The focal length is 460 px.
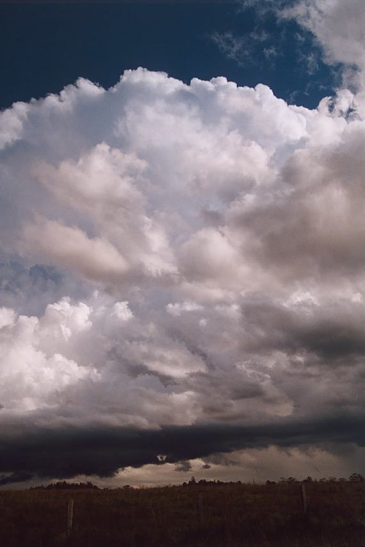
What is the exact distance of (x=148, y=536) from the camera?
59.3 feet

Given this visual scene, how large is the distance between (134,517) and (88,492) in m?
30.3

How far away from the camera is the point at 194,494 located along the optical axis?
44366 mm

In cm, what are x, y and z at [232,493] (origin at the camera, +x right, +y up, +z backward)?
(454, -2020, -4219)

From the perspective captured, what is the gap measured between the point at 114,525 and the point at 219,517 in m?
5.22

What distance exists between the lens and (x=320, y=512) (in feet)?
67.2

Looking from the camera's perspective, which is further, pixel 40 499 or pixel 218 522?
pixel 40 499

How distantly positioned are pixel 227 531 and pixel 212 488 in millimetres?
39577

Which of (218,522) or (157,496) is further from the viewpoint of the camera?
(157,496)

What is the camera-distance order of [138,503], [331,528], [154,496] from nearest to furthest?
[331,528] → [138,503] → [154,496]

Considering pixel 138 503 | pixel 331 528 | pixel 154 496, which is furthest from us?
pixel 154 496

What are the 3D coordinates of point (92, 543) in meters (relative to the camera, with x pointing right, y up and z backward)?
(-3.53, -10.62, -18.06)

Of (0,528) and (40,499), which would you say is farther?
(40,499)

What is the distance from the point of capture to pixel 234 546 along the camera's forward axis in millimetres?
16299

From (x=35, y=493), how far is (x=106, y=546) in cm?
4160

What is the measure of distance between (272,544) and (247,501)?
1914cm

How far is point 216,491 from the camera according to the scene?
45434 mm

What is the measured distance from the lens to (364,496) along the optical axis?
35.6 metres

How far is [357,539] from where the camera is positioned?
16359 millimetres

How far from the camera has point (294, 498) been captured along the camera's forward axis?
3415cm

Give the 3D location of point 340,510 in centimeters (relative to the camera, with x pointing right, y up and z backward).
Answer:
(756, -1135, -2200)

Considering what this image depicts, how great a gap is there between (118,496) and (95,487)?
3691cm

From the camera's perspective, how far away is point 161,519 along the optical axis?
2408cm
